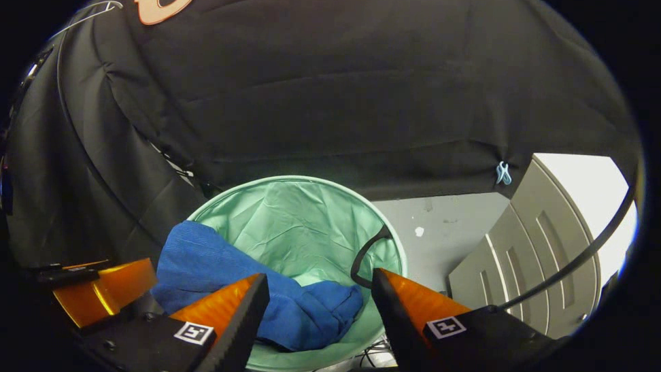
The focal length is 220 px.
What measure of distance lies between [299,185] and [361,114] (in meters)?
0.46

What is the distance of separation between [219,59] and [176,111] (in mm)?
297

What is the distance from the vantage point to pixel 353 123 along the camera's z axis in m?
0.79

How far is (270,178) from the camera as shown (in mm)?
447

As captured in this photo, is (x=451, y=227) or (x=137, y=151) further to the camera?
(x=451, y=227)

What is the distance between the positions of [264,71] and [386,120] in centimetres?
49.0

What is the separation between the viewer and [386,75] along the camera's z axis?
0.64 metres

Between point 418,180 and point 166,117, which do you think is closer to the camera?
point 166,117

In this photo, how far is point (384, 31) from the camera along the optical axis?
0.52 meters

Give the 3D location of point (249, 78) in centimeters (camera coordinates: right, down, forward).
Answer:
(-26.3, -41.0, 61.1)

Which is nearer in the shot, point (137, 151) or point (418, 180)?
point (137, 151)

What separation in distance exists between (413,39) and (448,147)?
561 millimetres

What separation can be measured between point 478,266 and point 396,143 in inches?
24.49

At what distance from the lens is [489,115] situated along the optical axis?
744 mm

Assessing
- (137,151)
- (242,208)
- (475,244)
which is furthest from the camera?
(475,244)

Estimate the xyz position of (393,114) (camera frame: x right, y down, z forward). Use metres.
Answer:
(0.243, -0.306, 0.765)

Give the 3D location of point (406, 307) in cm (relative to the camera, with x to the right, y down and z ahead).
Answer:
(4.1, 7.2, 9.3)

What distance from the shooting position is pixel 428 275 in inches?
32.02

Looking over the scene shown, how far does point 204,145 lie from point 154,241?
63.4cm

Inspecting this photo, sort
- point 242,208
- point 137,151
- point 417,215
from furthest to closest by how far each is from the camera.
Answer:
point 417,215 > point 137,151 > point 242,208

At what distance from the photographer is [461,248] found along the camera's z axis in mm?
866

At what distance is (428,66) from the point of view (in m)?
0.61

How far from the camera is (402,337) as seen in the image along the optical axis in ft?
0.25
